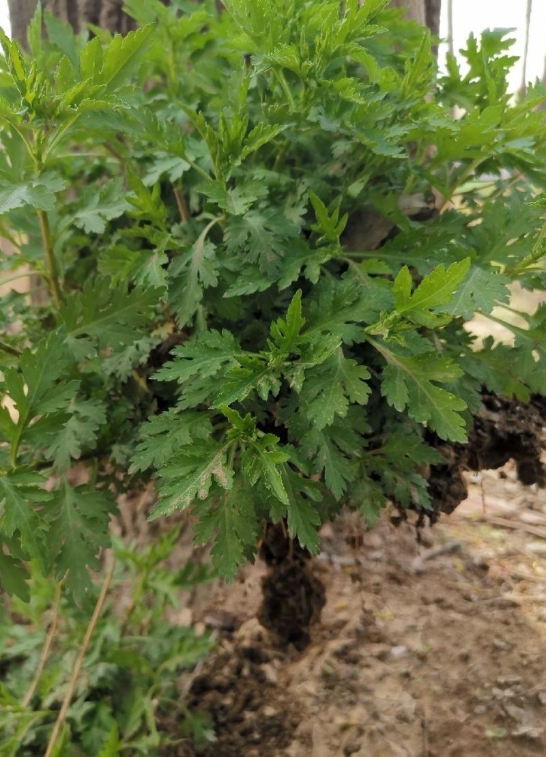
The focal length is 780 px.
the plant stem at (x=44, y=648) camera range: 61.9 centimeters.
the serrated green leaf at (x=76, y=534) camera range: 44.7 centimeters.
the spot at pixel (x=371, y=225) camera range: 53.0 centimeters.
the green stem at (x=50, y=257) camera range: 50.4 centimeters.
the spot at pixel (x=265, y=383) camera range: 40.5 centimeters.
the spot at pixel (x=302, y=355) camera range: 41.5 centimeters.
the spot at pixel (x=374, y=468) range from camera: 48.4 centimeters.
direct distance the serrated green leaf at (x=76, y=534)–the plant stem at (x=44, y=648): 22.3 centimeters.
